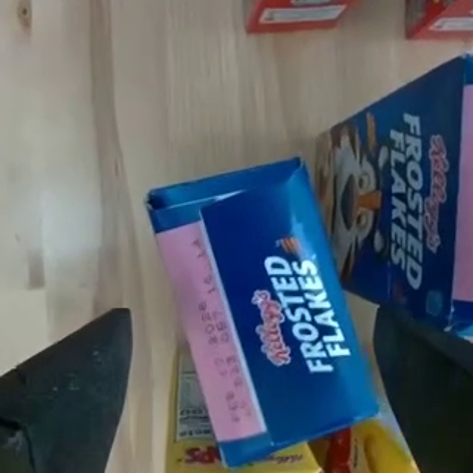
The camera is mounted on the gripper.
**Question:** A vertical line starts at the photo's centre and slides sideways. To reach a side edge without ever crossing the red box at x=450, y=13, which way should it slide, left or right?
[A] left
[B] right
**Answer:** A

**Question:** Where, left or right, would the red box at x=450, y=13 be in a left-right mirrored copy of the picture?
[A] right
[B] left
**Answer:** B

